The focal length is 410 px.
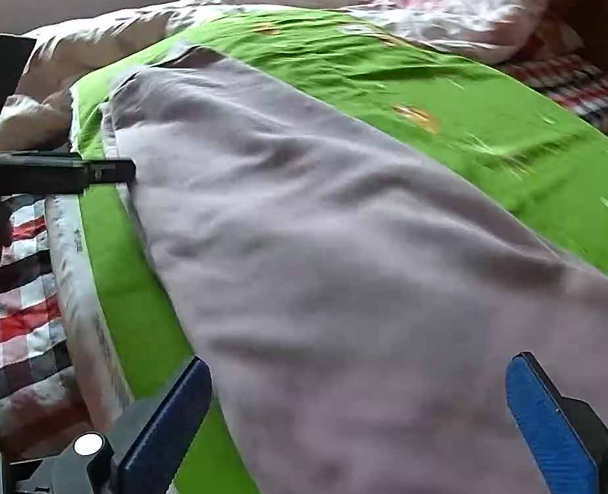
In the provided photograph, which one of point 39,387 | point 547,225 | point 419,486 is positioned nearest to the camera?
point 419,486

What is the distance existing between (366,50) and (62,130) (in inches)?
23.55

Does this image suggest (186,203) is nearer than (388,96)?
Yes

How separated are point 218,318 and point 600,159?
16.55 inches

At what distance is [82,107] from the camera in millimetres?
479

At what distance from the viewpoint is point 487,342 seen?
183 mm

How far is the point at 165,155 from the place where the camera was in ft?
1.002

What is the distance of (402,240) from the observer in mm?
225

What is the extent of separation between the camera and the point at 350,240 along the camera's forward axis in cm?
22.8

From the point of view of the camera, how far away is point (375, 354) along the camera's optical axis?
183 millimetres

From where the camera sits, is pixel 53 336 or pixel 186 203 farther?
pixel 53 336

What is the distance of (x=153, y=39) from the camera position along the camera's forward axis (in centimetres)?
75.4

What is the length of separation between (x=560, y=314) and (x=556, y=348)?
0.021m

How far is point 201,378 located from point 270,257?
11.7cm

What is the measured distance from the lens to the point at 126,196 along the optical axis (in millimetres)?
285

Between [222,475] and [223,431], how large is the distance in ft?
0.070

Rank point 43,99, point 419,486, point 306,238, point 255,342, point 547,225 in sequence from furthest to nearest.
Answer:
point 43,99 → point 547,225 → point 306,238 → point 255,342 → point 419,486

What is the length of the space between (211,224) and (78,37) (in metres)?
0.770

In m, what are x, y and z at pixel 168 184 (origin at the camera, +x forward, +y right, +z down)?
(0.278, -0.098, -0.044)

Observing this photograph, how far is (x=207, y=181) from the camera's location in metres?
0.280

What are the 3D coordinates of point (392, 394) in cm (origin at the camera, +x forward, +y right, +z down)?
(17.1, 3.8, 6.6)

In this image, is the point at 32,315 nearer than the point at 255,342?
No

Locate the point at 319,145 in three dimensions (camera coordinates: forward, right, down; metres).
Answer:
(0.289, 0.010, -0.073)
